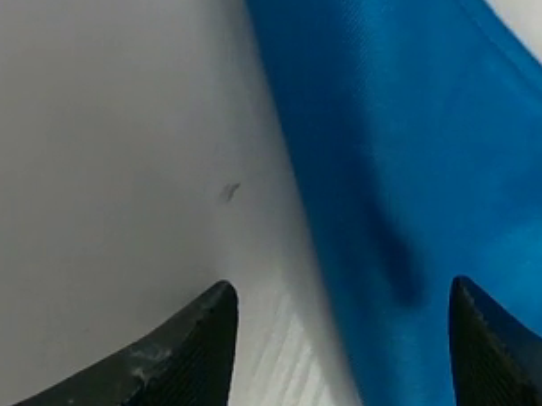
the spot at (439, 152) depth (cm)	17.2
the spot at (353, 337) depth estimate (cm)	17.1
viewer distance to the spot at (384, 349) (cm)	17.4
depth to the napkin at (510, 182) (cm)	18.6
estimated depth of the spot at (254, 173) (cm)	15.7
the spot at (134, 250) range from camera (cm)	14.7
